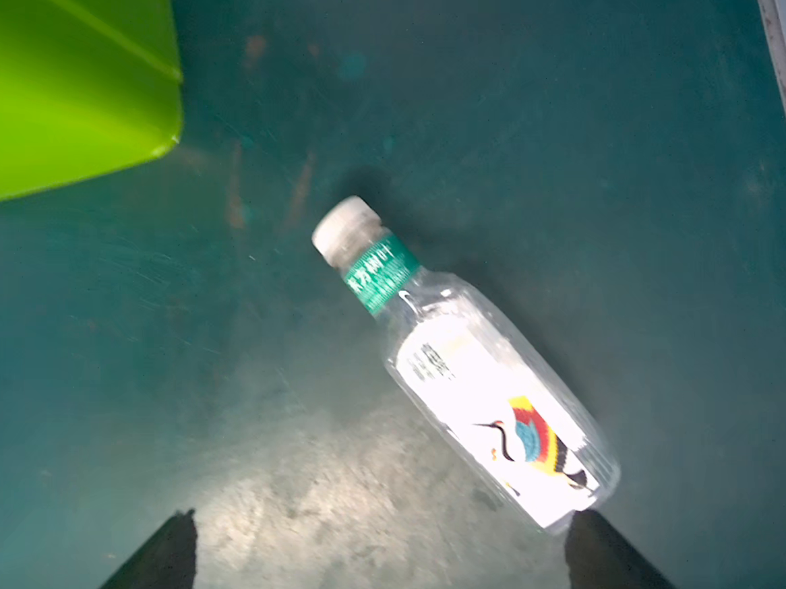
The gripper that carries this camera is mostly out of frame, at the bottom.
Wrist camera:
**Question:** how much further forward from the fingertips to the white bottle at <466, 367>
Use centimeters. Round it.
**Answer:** 13 cm

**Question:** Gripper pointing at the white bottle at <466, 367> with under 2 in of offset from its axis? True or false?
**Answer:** False

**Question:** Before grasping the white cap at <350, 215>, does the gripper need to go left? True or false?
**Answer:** True

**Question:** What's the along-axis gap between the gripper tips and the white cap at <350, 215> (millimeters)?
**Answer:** 188 mm

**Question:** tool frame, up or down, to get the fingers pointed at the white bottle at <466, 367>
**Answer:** Down

